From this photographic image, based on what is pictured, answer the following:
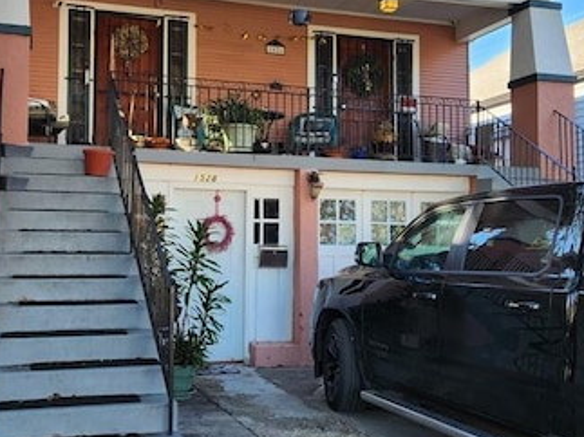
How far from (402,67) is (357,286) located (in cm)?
667

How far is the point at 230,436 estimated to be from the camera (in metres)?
5.71

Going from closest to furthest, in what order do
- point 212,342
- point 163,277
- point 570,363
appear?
point 570,363 → point 163,277 → point 212,342

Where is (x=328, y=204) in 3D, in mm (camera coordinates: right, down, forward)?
(458, -179, 9517)

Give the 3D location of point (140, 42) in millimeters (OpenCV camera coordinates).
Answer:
(-2198, -2551, 10589)

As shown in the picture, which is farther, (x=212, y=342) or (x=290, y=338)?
(x=290, y=338)

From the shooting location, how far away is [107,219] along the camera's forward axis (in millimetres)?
7078

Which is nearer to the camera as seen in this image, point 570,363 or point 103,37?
point 570,363

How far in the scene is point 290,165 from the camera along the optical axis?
914cm

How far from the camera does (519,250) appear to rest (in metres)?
4.46

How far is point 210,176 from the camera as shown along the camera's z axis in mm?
8963

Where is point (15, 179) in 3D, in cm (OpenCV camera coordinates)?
(-271, -38, 719)

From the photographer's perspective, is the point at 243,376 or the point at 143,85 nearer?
the point at 243,376

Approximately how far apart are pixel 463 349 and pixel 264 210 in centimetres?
490

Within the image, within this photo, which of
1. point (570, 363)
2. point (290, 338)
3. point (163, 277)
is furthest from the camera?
point (290, 338)

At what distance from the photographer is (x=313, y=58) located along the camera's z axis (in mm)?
11378

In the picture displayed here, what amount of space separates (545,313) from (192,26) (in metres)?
8.03

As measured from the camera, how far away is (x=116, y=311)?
19.2ft

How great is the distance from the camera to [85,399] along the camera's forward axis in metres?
5.19

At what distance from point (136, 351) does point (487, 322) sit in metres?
2.58

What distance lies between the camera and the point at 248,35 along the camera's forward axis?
11.0 meters

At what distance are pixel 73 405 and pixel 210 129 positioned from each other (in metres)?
5.04

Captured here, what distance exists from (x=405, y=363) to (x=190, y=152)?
4.40 metres
